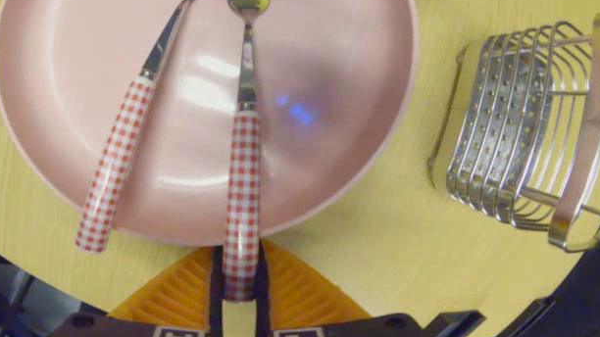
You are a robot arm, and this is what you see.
[request] Looking at this photo, is the pink plate at 340,45 farther from the camera than pixel 242,327? (Y/N)
[reply] N
[request] depth check: pixel 442,312 vs the fork at 244,93, which is farther
[reply] pixel 442,312
[request] From the camera's point of view, which is nearer: pixel 374,125 or the spoon at 149,73?
[reply] the spoon at 149,73
[request] Tell me how far into the scene pixel 302,203 sits, measured from the camera.
[reply] 13.0 centimeters
[request] Between the spoon at 149,73 and the pink plate at 340,45, how far is it?
[reply] 8.6 centimeters
[request] From this vantage point, how far off is pixel 204,84?
[reply] 13.0 centimeters
[request] Guess how far pixel 114,219 is from the lens.
[reply] 11.8 centimeters
